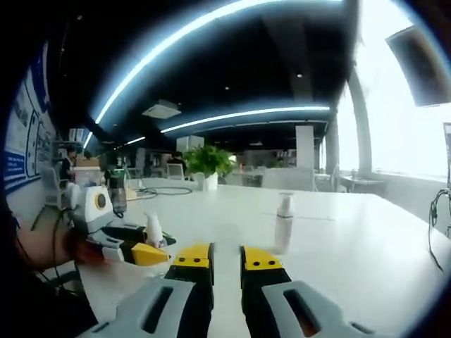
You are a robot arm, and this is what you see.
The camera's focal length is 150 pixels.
true width of the potted plant at (207, 162) ... 27.3 cm.
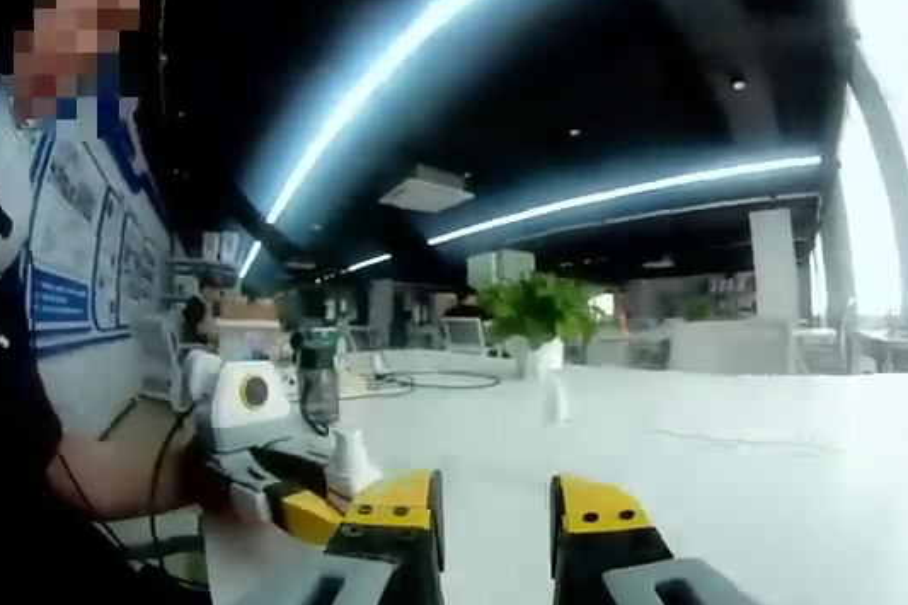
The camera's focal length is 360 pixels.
true width of the plant at (544, 307) ... 19.3 cm.
